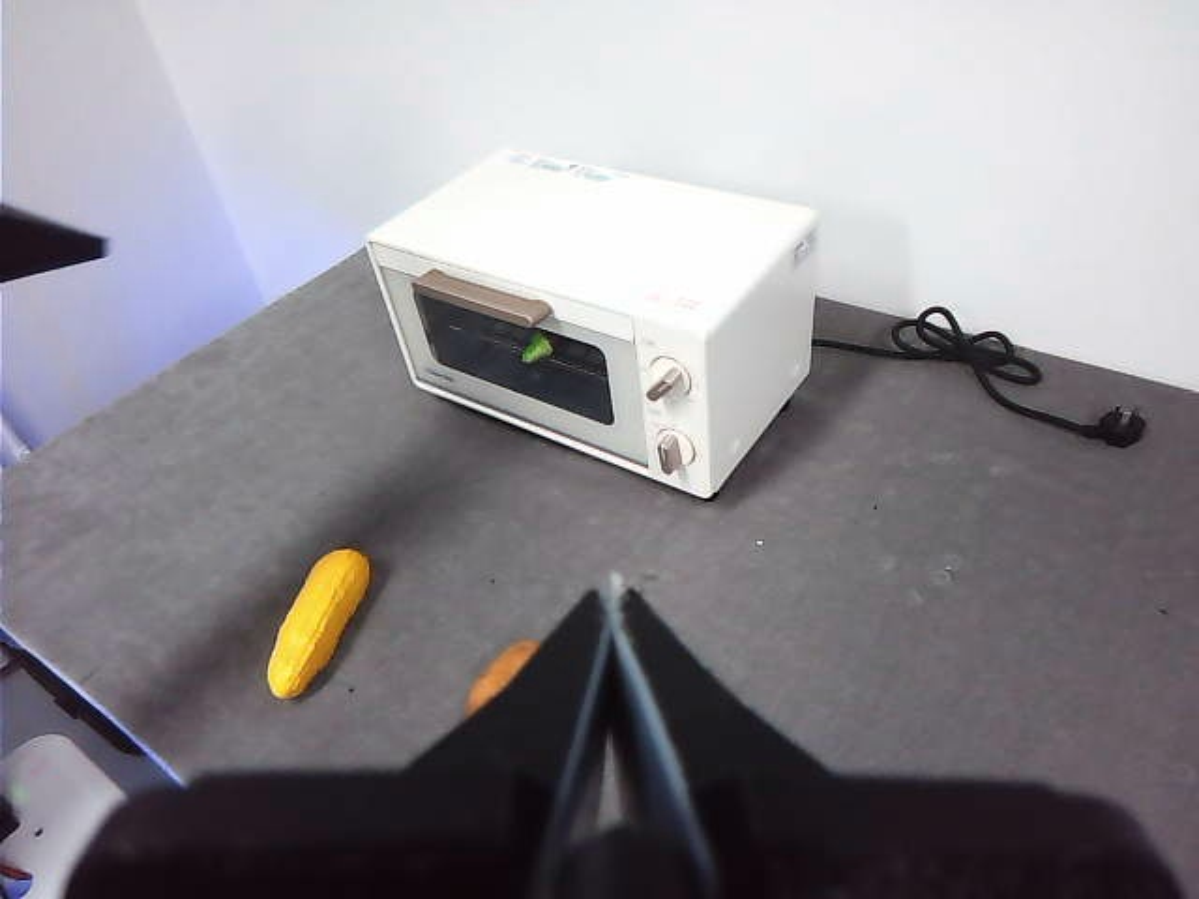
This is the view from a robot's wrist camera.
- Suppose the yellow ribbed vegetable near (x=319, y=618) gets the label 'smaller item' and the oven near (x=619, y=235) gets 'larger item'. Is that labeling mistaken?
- No
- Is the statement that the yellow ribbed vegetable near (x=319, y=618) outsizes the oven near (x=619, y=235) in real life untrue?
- Yes
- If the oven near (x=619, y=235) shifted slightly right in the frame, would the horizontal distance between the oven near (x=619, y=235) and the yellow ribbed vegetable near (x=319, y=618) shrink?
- No
